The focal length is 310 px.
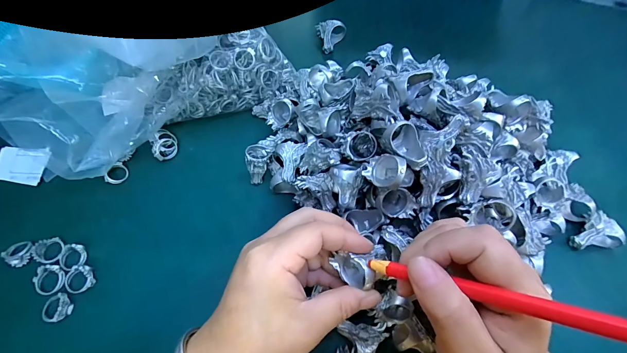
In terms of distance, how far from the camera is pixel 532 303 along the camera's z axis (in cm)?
13.6

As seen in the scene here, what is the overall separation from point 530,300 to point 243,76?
11.32 inches

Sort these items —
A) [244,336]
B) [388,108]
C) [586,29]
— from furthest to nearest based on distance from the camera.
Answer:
1. [586,29]
2. [388,108]
3. [244,336]

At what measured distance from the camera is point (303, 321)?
178 millimetres

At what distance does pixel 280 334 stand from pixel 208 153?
212 millimetres

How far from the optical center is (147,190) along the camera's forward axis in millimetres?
307

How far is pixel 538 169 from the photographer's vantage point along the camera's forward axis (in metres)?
0.29

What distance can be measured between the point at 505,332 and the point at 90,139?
331mm

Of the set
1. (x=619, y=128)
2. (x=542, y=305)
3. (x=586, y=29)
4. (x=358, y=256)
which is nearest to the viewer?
(x=542, y=305)

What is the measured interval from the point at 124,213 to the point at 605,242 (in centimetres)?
44.3

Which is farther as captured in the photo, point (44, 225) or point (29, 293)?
point (44, 225)

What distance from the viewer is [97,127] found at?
27.7 centimetres

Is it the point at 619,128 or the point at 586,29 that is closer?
the point at 619,128

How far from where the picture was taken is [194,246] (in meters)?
0.28

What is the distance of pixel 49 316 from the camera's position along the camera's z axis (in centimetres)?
25.1

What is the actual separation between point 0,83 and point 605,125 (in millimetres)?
575

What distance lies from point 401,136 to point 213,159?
19.0 cm

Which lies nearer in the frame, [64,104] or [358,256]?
[358,256]

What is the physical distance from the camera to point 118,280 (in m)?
0.27

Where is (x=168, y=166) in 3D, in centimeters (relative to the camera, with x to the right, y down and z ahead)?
(-14.7, -1.0, 31.7)

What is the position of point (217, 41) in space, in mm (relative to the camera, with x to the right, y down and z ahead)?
(-95, -134, 309)

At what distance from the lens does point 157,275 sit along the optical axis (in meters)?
0.27

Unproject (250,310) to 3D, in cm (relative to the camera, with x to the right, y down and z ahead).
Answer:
(-3.4, 7.3, 17.1)
